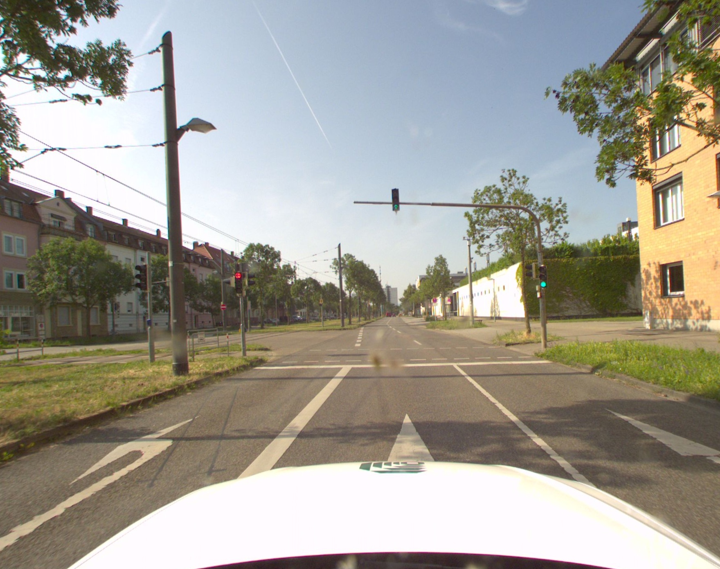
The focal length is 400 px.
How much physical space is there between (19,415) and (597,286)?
135 ft

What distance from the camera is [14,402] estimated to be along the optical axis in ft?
23.7

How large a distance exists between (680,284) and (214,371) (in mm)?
20637

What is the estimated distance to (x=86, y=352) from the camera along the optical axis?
64.8ft

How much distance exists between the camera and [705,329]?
49.5ft

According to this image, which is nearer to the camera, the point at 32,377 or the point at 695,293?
the point at 32,377

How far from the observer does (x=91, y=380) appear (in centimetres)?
960

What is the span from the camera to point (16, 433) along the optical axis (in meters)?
4.97

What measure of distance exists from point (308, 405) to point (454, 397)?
8.47 ft

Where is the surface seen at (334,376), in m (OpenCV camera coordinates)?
(-0.58, 2.26, 9.79)

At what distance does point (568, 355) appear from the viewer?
10.7m

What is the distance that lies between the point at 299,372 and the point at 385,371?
2.37 metres

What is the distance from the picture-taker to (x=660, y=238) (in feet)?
58.4

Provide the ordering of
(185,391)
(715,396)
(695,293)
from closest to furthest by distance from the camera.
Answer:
1. (715,396)
2. (185,391)
3. (695,293)

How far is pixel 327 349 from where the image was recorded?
17.7 metres

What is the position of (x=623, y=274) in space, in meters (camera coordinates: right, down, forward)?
(25.08, -0.91, 35.99)

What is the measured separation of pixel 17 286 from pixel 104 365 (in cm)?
3818

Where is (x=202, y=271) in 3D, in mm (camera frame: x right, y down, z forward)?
(-30437, -2400, 80551)

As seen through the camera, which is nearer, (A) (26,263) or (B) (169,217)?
(B) (169,217)

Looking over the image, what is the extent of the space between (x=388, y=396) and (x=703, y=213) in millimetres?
16361

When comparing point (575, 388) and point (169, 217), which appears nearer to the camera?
point (575, 388)

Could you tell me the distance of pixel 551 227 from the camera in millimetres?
16422

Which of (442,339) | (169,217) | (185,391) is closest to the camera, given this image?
(185,391)
